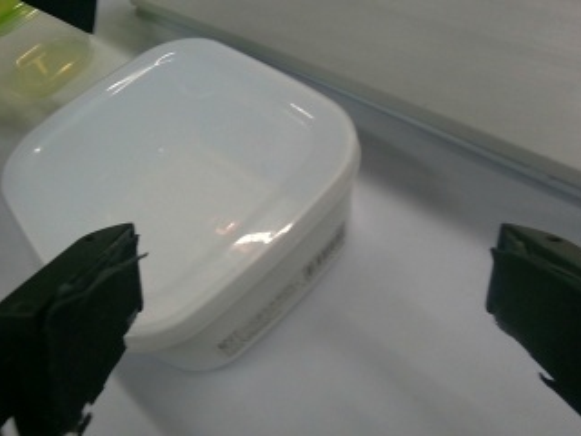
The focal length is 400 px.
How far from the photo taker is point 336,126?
5.45 inches

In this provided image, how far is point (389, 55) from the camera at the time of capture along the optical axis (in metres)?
0.229

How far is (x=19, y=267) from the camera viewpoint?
0.209 m

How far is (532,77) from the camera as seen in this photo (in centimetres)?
20.3

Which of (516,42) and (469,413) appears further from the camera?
(516,42)

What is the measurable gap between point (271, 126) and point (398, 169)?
0.087 meters

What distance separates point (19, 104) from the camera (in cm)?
29.0

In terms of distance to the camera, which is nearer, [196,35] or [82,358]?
[82,358]

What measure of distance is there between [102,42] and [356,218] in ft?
0.876

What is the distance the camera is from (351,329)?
166mm

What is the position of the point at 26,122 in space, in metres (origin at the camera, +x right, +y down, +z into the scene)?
(-0.191, -0.069, 0.278)

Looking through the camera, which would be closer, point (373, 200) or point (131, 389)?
point (131, 389)

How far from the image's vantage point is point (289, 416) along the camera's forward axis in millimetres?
152

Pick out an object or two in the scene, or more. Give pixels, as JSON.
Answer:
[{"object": "container", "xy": [187, 182]}]

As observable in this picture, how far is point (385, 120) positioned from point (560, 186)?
90mm

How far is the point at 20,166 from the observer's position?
153 millimetres

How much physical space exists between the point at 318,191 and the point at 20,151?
0.124 metres

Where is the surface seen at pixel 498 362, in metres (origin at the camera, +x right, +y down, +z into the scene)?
(0.079, 0.055, 0.151)
